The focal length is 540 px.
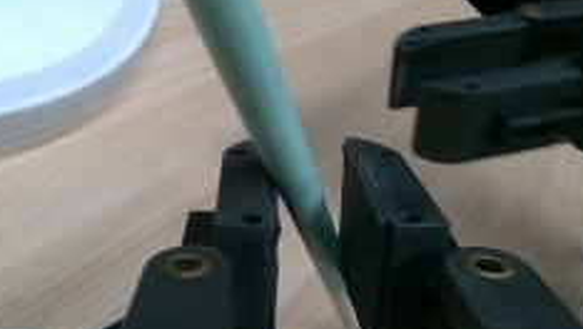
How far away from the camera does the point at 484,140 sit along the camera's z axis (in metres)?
0.145

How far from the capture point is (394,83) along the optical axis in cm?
15.6

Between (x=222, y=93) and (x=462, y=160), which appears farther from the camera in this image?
(x=222, y=93)

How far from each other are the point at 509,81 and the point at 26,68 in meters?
0.135

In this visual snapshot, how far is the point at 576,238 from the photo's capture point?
1.010 feet

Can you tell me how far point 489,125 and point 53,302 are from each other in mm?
120

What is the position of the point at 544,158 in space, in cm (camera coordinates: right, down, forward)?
(16.2, -0.4, 35.2)

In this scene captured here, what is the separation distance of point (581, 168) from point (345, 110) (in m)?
0.213

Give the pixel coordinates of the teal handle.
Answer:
(225, 1)

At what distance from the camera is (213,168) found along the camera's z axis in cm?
18.9

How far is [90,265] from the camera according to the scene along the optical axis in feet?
0.466

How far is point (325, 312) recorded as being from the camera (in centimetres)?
17.6

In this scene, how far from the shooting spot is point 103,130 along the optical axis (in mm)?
172

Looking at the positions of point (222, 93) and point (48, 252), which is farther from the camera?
point (222, 93)

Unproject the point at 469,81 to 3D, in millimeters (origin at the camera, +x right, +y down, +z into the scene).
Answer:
(46, -22, 143)

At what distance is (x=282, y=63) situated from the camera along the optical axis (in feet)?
0.830

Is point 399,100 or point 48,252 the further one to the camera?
point 399,100

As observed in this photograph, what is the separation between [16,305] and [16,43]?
0.080m
